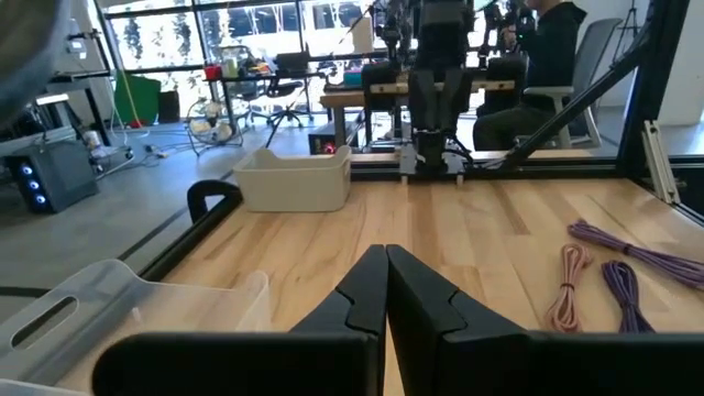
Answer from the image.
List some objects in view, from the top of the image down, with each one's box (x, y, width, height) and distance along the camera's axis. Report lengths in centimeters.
- green board: [114, 73, 48, 52]; 372.7 cm
- office chair: [266, 79, 43, 49]; 361.8 cm
- office chair: [228, 81, 44, 47]; 371.4 cm
- white fan: [187, 99, 46, 46]; 394.2 cm
- black computer tower: [308, 122, 51, 33]; 247.6 cm
- black computer tower: [6, 141, 92, 72]; 269.4 cm
- beige plastic bin: [234, 146, 117, 66]; 60.3 cm
- wooden workbench: [165, 179, 539, 153]; 49.7 cm
- pink cord bundle: [547, 244, 45, 89]; 36.1 cm
- clear plastic bin: [0, 260, 271, 136]; 31.9 cm
- purple cord bundle: [602, 261, 54, 72]; 39.8 cm

